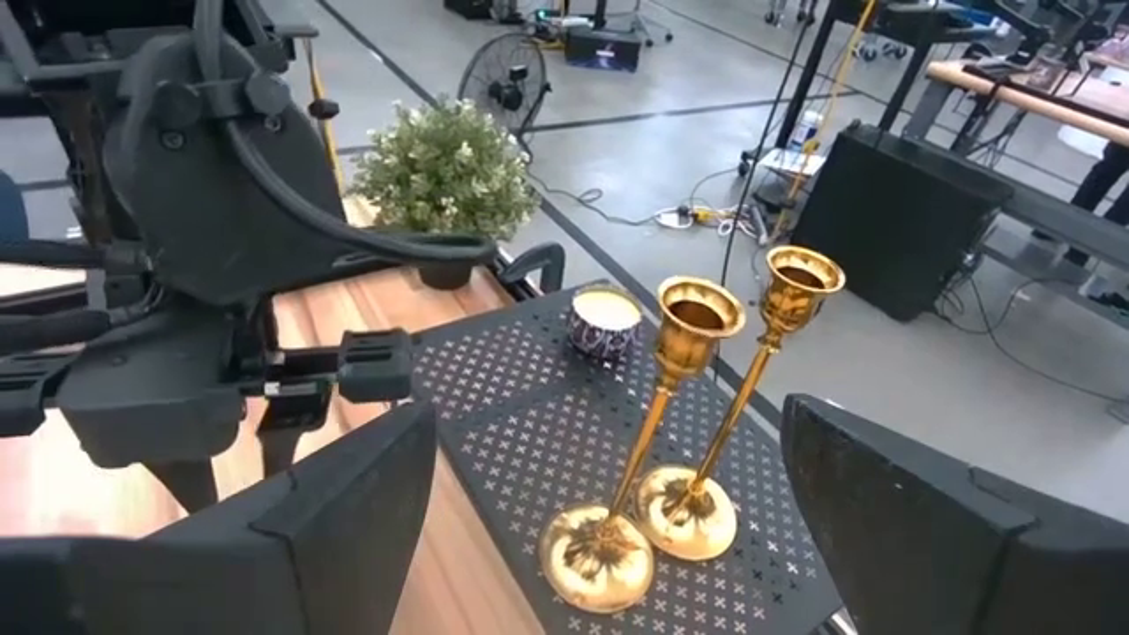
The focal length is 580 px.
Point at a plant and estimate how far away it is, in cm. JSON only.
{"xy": [441, 177], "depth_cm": 58.9}
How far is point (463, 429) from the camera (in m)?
0.39
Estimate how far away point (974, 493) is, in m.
0.07
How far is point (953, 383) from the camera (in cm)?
204.2
